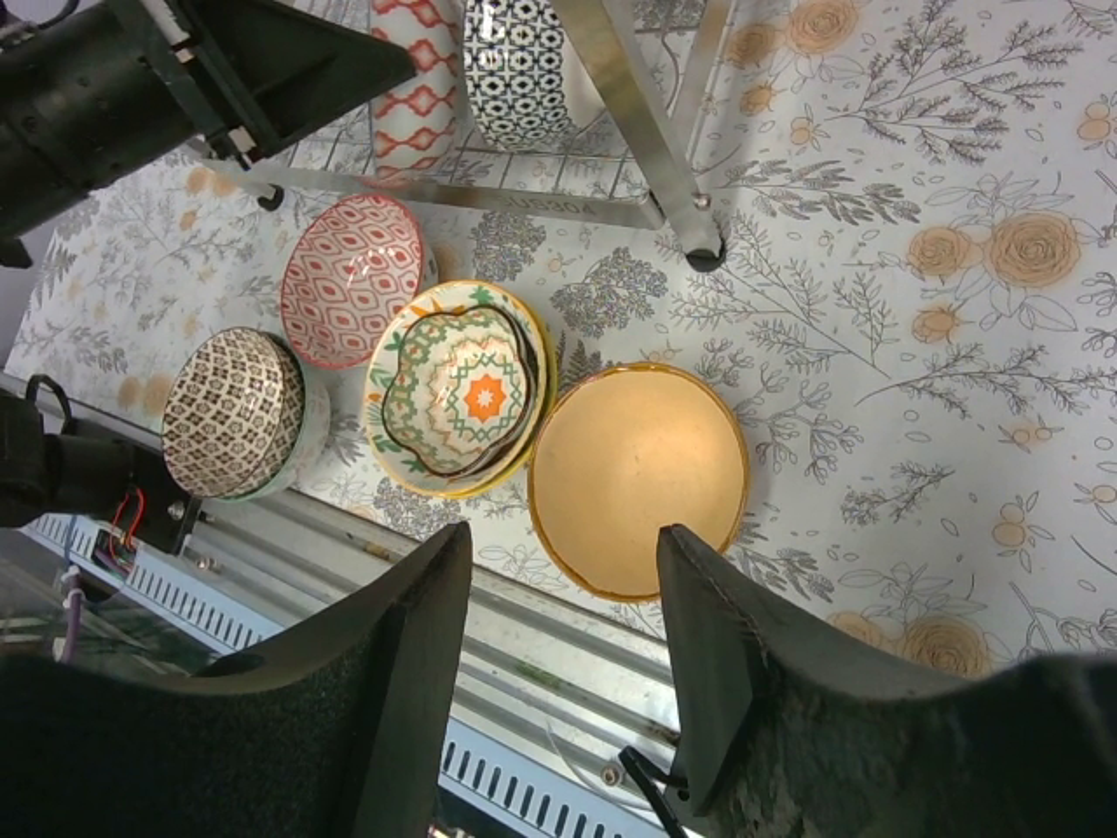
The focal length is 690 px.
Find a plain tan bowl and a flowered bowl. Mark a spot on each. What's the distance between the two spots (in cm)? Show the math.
Plain tan bowl: at (641, 453), depth ≈ 37.9 cm
Flowered bowl: at (456, 400), depth ≈ 42.0 cm
Offset across the image ≈ 11.3 cm
Depth offset = 42.0 - 37.9 = 4.1 cm
Total distance = √(offset across the image² + depth offset²) = √(11.3² + 4.1²) = 12.0 cm
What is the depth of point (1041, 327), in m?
0.324
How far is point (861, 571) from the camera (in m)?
0.338
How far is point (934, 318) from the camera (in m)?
0.344
